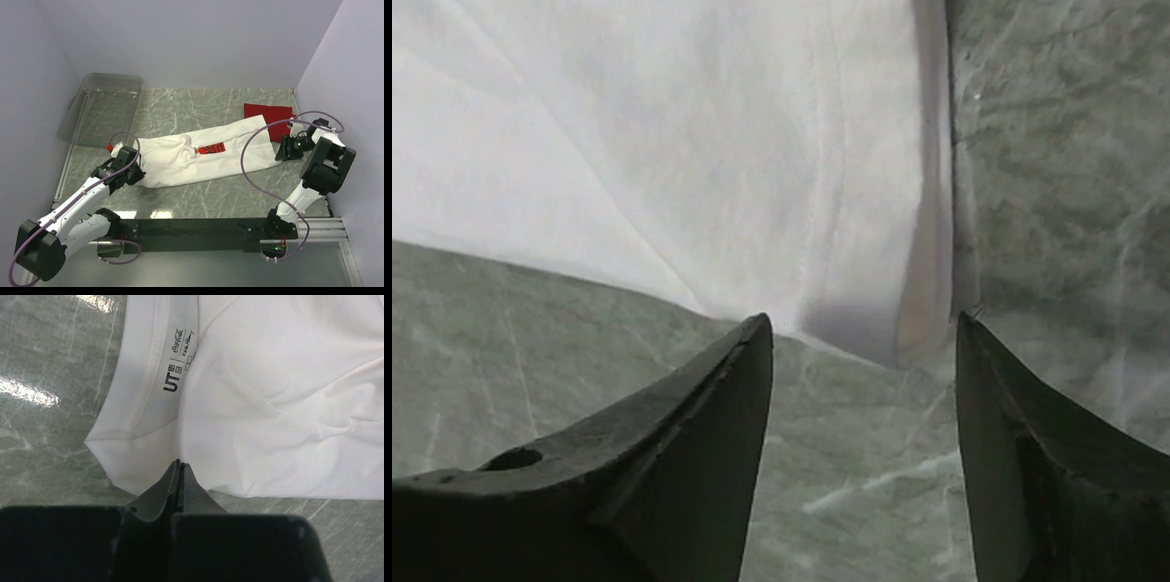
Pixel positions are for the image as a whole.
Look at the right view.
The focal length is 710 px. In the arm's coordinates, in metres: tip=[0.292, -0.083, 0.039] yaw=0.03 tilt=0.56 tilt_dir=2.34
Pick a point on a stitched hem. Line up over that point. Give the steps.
Stitched hem: at (827, 90)
Going straight down, the gripper lands at: (889, 299)
Gap right in the image: about -0.017 m
Gap up in the image: about 0.046 m
Image right, in the arm's axes = (cos(yaw), sin(yaw)) = (cos(0.03), sin(0.03)) = (1.000, 0.030)
Image up, in the arm's axes = (-sin(yaw), cos(yaw)) = (-0.030, 1.000)
Move = gap right * image right + gap up * image up = -0.017 * (1.000, 0.030) + 0.046 * (-0.030, 1.000) = (-0.018, 0.045) m
Goal = tip + move = (0.292, -0.083) + (-0.018, 0.045) = (0.274, -0.038) m
Length of the move = sqrt((-0.018)^2 + 0.045^2) = 0.048 m
Lined up to begin with (within 0.02 m)? 0.048 >= 0.02, so no
